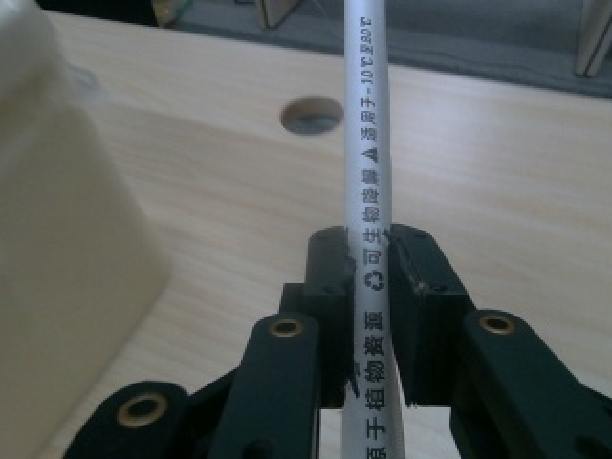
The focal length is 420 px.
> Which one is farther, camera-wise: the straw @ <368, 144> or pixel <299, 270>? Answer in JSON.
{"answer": "pixel <299, 270>"}
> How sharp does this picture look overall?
Somewhat soft and grainy
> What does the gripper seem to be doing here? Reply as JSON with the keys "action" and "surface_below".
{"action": "holding a thin printed item between its jaws", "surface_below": "light wood-look tabletop"}
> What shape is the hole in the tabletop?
The hole is round, looking like an oval from this angle.
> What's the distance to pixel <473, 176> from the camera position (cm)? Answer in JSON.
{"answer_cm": 26.7}
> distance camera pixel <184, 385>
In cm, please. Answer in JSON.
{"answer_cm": 20.6}
